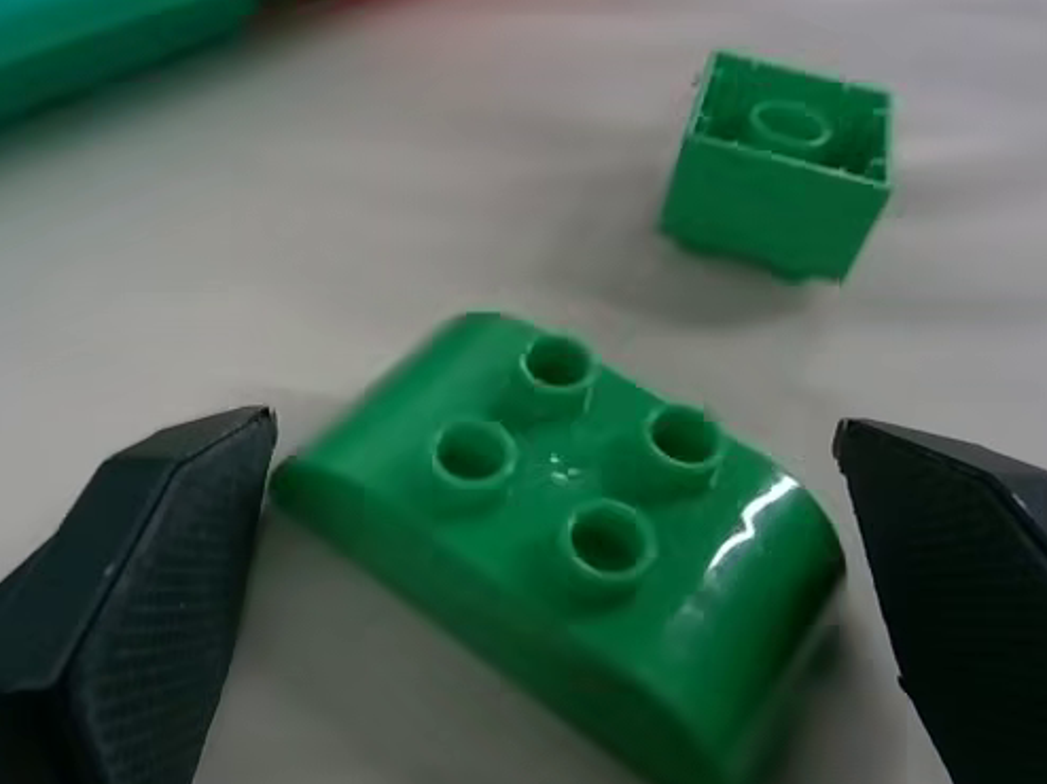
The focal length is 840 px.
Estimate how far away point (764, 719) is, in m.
0.08
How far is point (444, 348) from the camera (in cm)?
10.6
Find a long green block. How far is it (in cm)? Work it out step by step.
Position in the image: (564, 518)
Edge pixels: (381, 380), (792, 680)
Size in pixels = √((792 - 381)² + (680 - 380)²) = 509 px
True size ≈ 5.7 cm
Distance = focal length · true size / size in pixels = 840 · 5.7 / 509 = 9.4 cm
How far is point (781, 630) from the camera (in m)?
0.09
